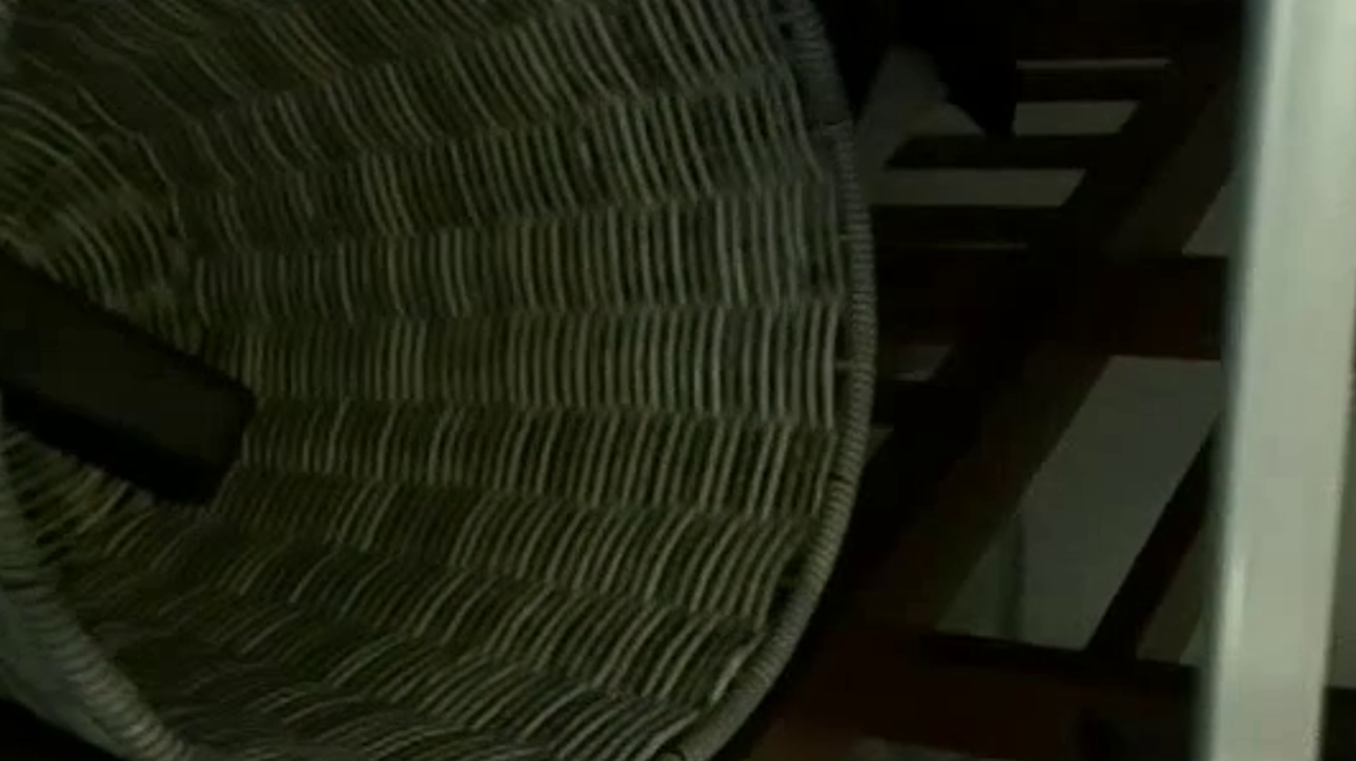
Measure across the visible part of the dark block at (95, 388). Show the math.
Physical size ≈ 4.7 cm
Edges: (66, 450), (129, 319)
Size in the image = √((129 − 66)² + (450 − 319)²) = 145 px
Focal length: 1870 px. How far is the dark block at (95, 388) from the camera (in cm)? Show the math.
Distance from the camera = focal length × physical size / size in the image = 1870 × 4.7 / 145 = 60.6 cm
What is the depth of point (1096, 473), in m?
1.090
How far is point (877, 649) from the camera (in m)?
0.924
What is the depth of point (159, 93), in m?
0.625
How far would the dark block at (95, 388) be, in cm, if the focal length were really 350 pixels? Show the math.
Distance from the camera = focal length × physical size / size in the image = 350 × 4.7 / 145 = 11.3 cm
